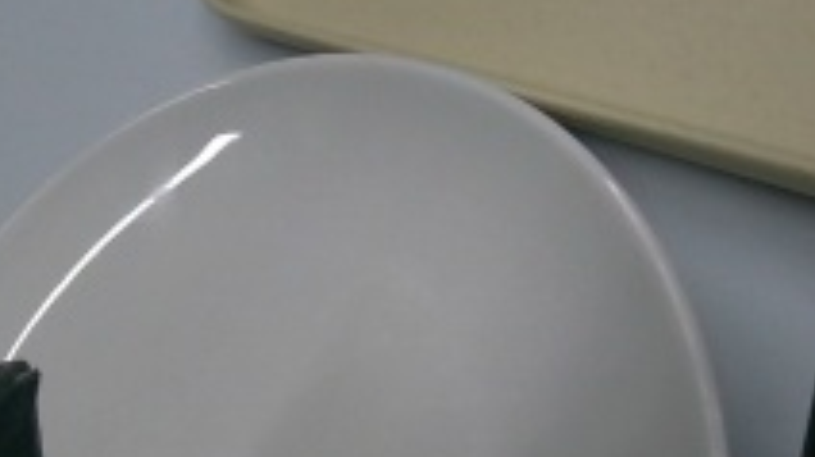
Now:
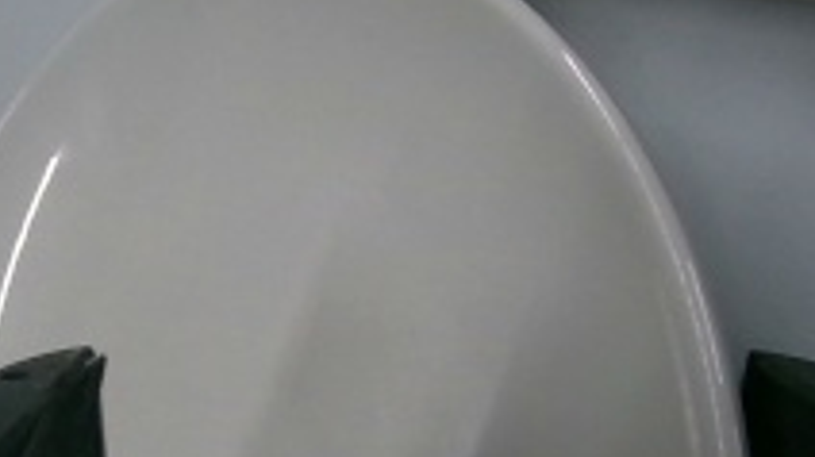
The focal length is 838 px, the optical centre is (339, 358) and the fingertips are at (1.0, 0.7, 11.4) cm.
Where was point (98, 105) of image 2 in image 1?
[157, 180]
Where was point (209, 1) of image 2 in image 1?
[296, 103]
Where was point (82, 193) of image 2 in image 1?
[114, 256]
